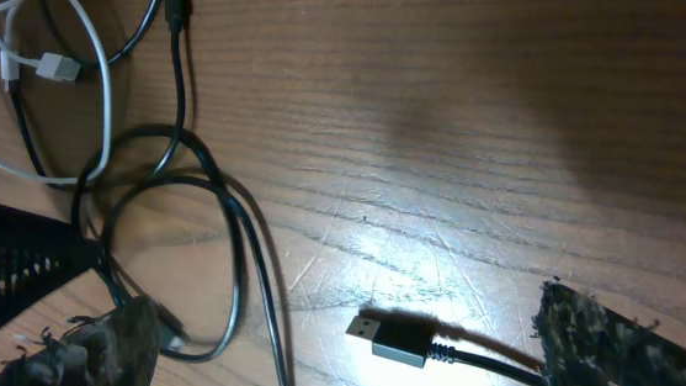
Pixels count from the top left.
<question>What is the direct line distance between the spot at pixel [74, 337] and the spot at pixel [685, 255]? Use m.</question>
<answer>About 0.162 m, straight-line.</answer>
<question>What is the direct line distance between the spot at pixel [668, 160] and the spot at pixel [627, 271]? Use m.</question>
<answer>About 0.037 m, straight-line.</answer>
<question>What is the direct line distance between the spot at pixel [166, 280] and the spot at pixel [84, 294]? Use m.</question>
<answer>About 0.076 m, straight-line.</answer>
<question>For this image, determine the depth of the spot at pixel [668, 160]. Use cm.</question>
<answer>12.1 cm, roughly.</answer>
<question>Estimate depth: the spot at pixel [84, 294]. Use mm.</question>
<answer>Maybe 248 mm.</answer>
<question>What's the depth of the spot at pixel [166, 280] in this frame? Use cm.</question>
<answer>That's 21.6 cm.</answer>
